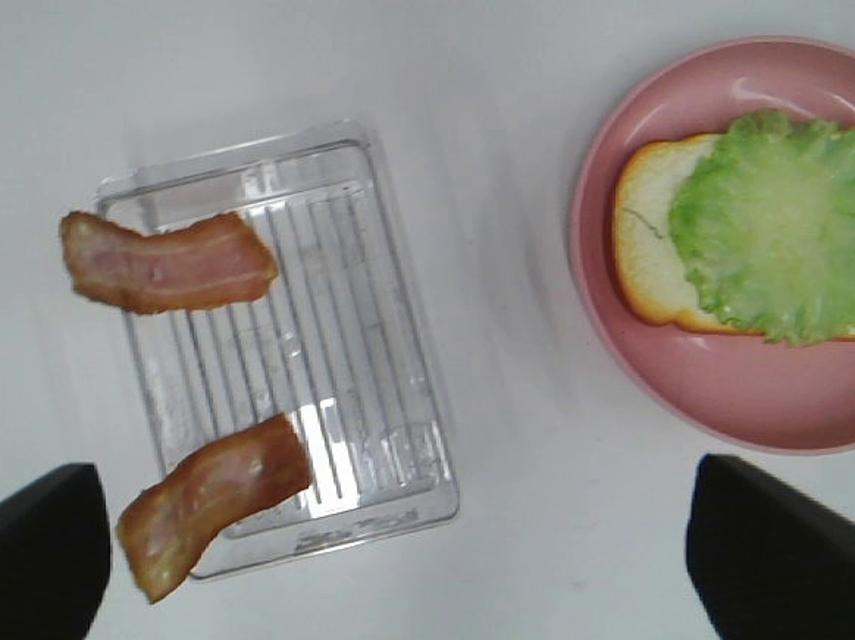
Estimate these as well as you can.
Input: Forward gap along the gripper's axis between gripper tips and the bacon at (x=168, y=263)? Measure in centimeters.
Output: 26.7 centimeters more.
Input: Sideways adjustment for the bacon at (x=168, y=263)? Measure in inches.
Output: Close to 4.6 inches left.
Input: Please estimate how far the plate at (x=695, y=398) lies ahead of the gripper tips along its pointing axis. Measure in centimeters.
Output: 23.1 centimeters along the approach axis.
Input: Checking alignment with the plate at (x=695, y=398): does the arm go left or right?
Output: My answer: right.
